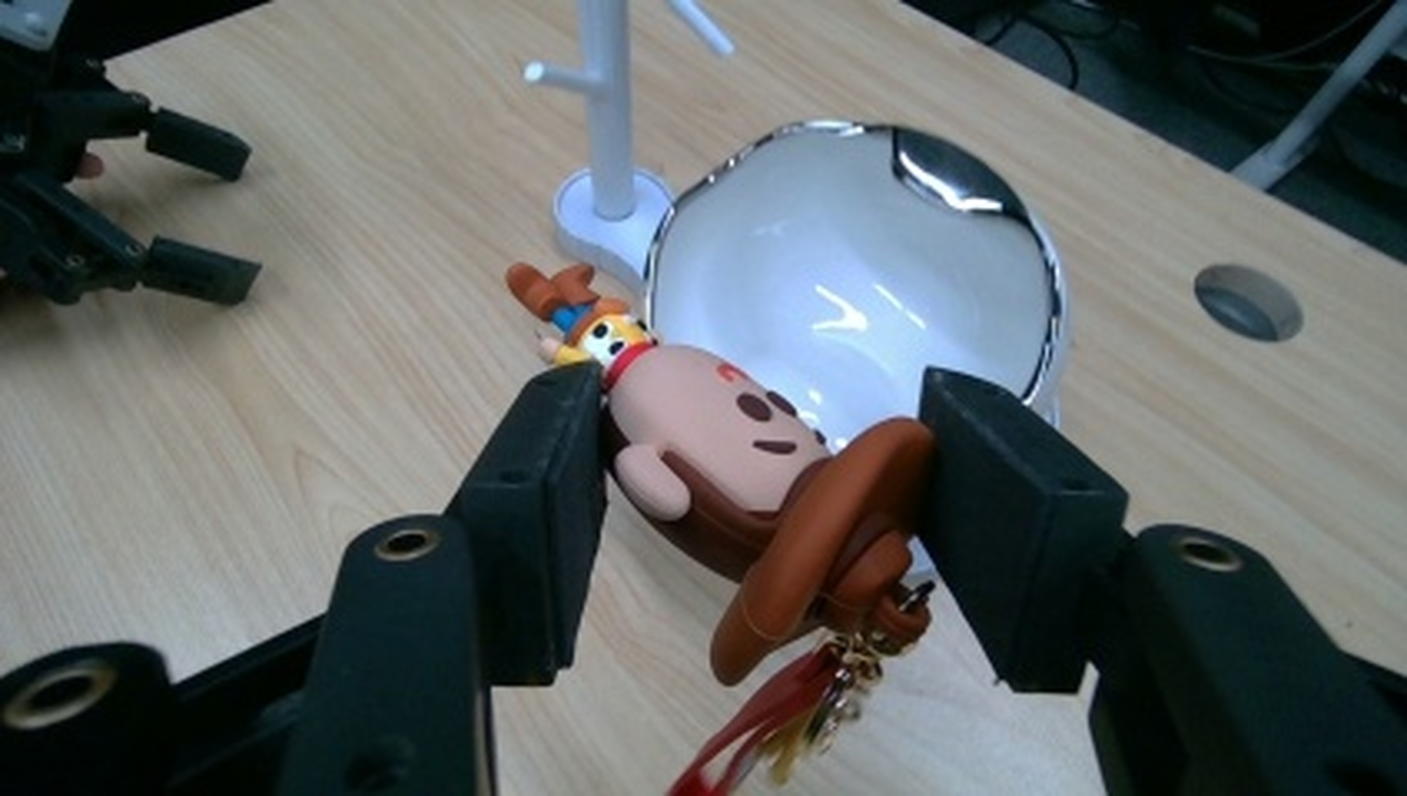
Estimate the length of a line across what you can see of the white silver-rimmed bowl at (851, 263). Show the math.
Physical size ≈ 12.5 cm
Opposite edges: (648, 285), (1063, 285)
Size in pixels = 1063 - 648 = 415 px
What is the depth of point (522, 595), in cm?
7.4
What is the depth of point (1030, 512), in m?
0.073
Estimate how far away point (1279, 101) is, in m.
1.488
